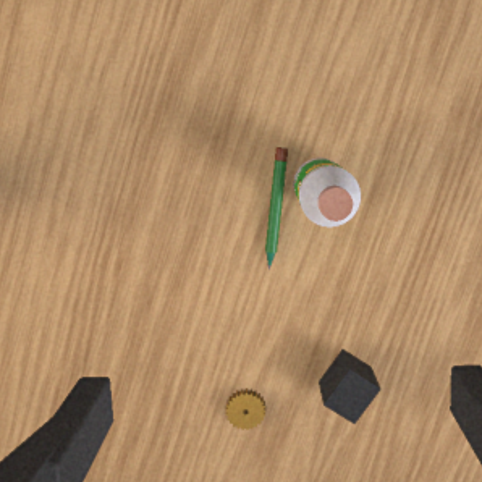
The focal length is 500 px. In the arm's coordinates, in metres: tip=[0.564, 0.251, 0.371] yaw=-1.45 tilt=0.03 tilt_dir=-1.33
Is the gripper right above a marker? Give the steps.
Marker: pixel (275, 202)
Going straight down, the gripper lands at: (264, 180)
Gap right in the picture ~ 0.011 m
Gap up in the picture ~ -0.023 m
Picture right, in the arm's axes = (cos(yaw), sin(yaw)) = (cos(-1.45), sin(-1.45)) = (0.121, -0.993)
Picture up, in the arm's axes = (-sin(yaw), cos(yaw)) = (0.993, 0.121)
Move = gap right * picture right + gap up * picture up = 0.011 * (0.121, -0.993) + (-0.023) * (0.993, 0.121) = (-0.022, -0.014) m
Target = tip + move = (0.564, 0.251) + (-0.022, -0.014) = (0.542, 0.237) m
Length of the move = sqrt((-0.022)**2 + (-0.014)**2) = 0.026 m
Lined up (within 0.02 m)? 0.026 >= 0.02, so no
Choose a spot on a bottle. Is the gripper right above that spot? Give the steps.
Bottle: pixel (327, 193)
Going straight down, the gripper lands at: (264, 180)
Gap right in the picture ~ 0.054 m
Gap up in the picture ~ 0.005 m, ignoring height (the point only appears below the landing spot because of the viewpoint)
Picture right, in the arm's axes = (cos(yaw), sin(yaw)) = (cos(-1.45), sin(-1.45)) = (0.121, -0.993)
Picture up, in the arm's axes = (-sin(yaw), cos(yaw)) = (0.993, 0.121)
Move = gap right * picture right + gap up * picture up = 0.054 * (0.121, -0.993) + 0.005 * (0.993, 0.121) = (0.011, -0.053) m
Target = tip + move = (0.564, 0.251) + (0.011, -0.053) = (0.575, 0.198) m
Length of the move = sqrt(0.011**2 + (-0.053)**2) = 0.054 m
Lined up (within 0.02 m)? 0.054 >= 0.02, so no
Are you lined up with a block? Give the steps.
Block: pixel (348, 387)
Going straight down, the gripper lands at: (264, 180)
Gap right in the picture ~ 0.084 m
Gap up in the picture ~ -0.224 m
Picture right, in the arm's axes = (cos(yaw), sin(yaw)) = (cos(-1.45), sin(-1.45)) = (0.121, -0.993)
Picture up, in the arm's axes = (-sin(yaw), cos(yaw)) = (0.993, 0.121)
Move = gap right * picture right + gap up * picture up = 0.084 * (0.121, -0.993) + (-0.224) * (0.993, 0.121) = (-0.212, -0.111) m
Target = tip + move = (0.564, 0.251) + (-0.212, -0.111) = (0.352, 0.140) m
Length of the move = sqrt((-0.212)**2 + (-0.111)**2) = 0.239 m
Lined up (within 0.02 m)? 0.239 >= 0.02, so no
